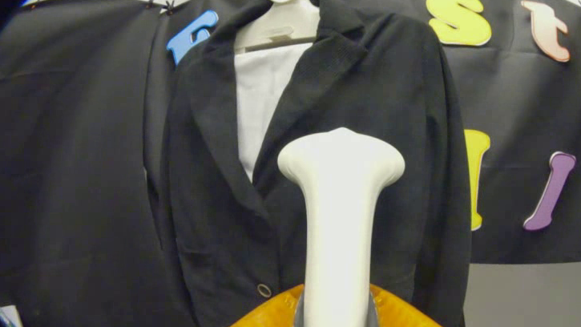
Which is farther away in this picture, point (212, 83) or point (382, 94)? Format: JSON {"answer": "point (212, 83)"}
Where in the image do you see a black jacket, and how far from the camera (in centimeters)? Format: JSON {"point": [366, 95], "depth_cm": 25.7}
Work out which of the white garment steamer and point (192, 120) is closer to the camera. Format: JSON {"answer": "white garment steamer"}
Point to a brass button, then give the depth in centimeters. Format: JSON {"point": [263, 290], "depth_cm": 29.4}
